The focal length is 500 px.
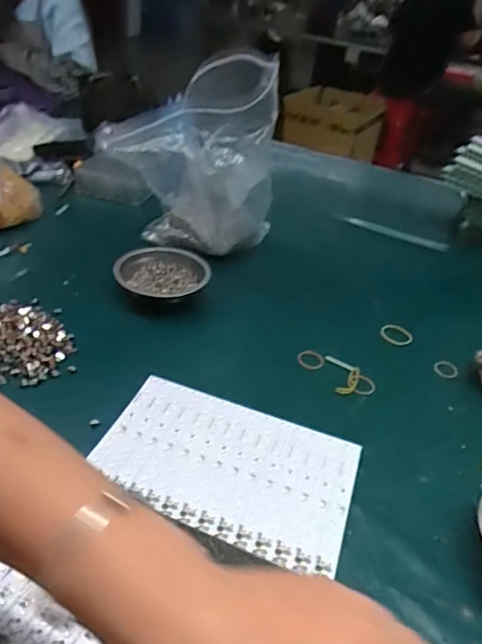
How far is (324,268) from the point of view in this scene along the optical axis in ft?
2.677

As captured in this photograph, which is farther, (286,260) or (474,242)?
(474,242)

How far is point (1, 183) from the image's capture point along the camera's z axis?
779 millimetres

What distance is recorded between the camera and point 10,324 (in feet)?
1.918

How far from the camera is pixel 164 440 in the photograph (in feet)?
1.623

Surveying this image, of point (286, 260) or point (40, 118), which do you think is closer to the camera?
point (286, 260)

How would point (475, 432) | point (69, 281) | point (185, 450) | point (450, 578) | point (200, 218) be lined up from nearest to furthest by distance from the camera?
point (450, 578)
point (185, 450)
point (475, 432)
point (69, 281)
point (200, 218)

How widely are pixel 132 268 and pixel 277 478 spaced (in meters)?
0.376

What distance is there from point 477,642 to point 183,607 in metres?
0.291

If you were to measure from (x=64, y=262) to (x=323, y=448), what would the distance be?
0.464 m

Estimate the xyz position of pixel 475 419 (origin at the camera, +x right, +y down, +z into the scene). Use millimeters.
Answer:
(273, 113, 582)

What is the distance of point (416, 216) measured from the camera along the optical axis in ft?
4.031

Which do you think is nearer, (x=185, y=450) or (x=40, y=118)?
(x=185, y=450)

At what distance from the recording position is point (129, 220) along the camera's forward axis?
97.9 centimetres

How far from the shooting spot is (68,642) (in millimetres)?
330

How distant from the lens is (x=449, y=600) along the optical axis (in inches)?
15.69

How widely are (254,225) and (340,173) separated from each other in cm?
47.2

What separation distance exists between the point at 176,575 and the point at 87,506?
0.164ft

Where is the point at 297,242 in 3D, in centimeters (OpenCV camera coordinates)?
(9.1, -12.7, 80.0)

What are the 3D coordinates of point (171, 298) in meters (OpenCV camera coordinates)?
(-0.092, -0.031, 0.662)

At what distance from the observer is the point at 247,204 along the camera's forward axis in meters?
0.740

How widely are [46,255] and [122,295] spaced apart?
18.0cm

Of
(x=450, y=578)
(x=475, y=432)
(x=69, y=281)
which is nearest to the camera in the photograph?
(x=450, y=578)
